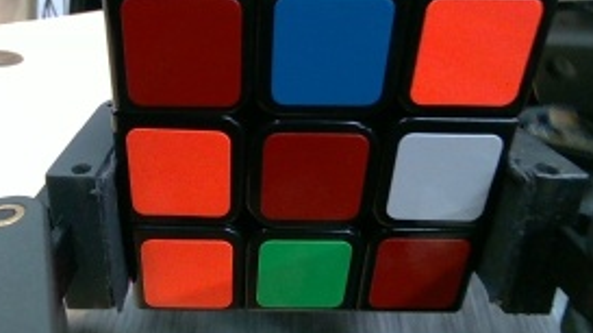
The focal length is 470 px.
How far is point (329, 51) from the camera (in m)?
0.071
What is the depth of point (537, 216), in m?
0.075
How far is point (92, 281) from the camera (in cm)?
7.8
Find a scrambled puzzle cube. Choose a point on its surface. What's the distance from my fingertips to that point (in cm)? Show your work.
Where the fingertips would meet: pixel (280, 148), depth ≈ 11.4 cm
Scrambled puzzle cube: pixel (324, 140), depth ≈ 7.7 cm
Ahead = object depth − fingertip depth = 7.7 − 11.4 = -3.7 cm
Right of the fingertips ≈ 0.4 cm
Down from the fingertips ≈ -0.4 cm
Straight-line distance = √(ahead² + right² + down²) = √((-3.7)² + 0.4² + (-0.4)²) = 3.7 cm
